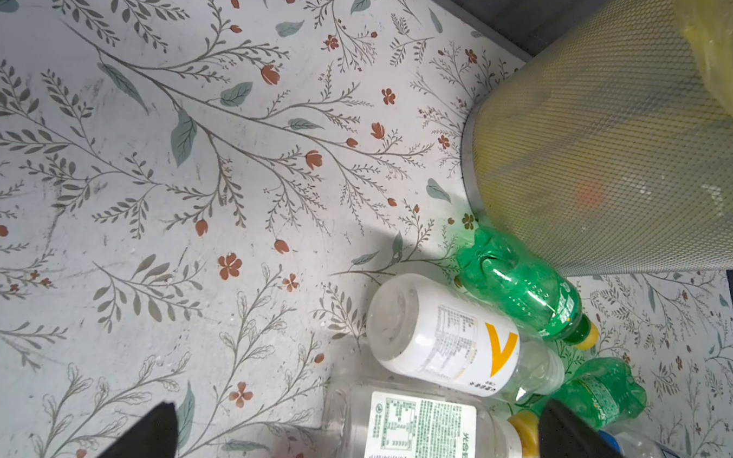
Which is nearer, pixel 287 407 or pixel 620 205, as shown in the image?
pixel 287 407

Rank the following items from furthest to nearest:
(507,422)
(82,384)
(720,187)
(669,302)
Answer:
(669,302) > (507,422) > (720,187) > (82,384)

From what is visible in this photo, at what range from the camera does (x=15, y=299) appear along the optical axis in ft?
0.636

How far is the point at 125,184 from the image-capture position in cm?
22.9

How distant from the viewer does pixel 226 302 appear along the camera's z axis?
24.7 centimetres

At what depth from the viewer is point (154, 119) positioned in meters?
0.245

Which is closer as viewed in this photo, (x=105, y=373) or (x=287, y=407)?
(x=105, y=373)

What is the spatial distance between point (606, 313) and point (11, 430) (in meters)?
0.552

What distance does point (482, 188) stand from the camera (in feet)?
1.187

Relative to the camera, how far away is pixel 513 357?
0.920 feet

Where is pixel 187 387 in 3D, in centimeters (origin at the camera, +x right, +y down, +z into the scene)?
(-11.1, 9.2, 22.7)

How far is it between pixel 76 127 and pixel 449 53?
35.9 centimetres

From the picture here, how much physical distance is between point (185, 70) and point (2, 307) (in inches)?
6.90

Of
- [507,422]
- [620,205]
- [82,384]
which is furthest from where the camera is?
[507,422]

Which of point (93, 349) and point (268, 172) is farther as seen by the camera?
point (268, 172)

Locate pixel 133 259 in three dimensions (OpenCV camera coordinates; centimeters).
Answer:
(-14.6, 1.8, 22.4)

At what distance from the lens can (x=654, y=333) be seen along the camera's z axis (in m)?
0.506

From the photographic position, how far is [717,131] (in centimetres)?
21.8

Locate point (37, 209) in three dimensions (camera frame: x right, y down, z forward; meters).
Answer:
(-0.191, -0.011, 0.205)

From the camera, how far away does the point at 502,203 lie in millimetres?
347

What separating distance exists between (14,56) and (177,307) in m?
0.174

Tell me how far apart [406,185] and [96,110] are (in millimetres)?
245

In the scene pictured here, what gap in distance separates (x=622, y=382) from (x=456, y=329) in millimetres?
214
